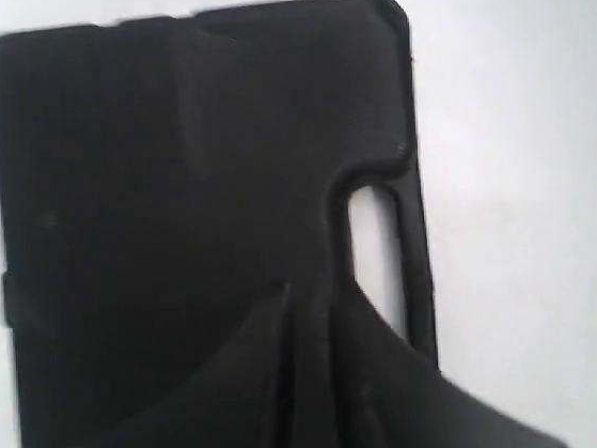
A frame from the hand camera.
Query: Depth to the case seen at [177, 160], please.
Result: 25.0 cm
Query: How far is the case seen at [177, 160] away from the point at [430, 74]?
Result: 15.0 cm
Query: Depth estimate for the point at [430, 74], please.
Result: 29.5 cm
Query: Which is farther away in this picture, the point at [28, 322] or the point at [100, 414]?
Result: the point at [28, 322]
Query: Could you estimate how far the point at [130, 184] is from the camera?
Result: 25.3 cm
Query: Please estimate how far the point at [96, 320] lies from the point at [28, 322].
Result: 3.5 cm
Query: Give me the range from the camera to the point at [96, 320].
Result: 26.0 cm
